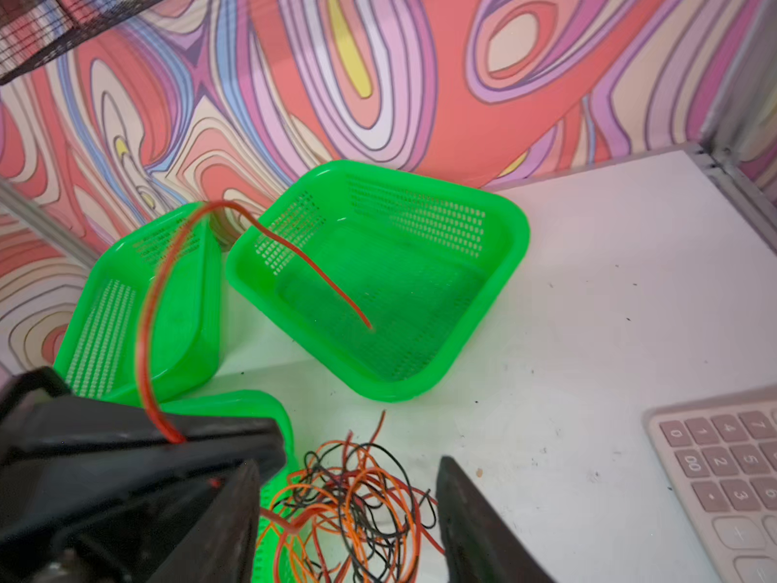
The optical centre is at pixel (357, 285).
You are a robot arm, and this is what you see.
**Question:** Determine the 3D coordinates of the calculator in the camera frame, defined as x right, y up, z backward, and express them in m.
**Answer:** (0.297, -0.135, -0.251)

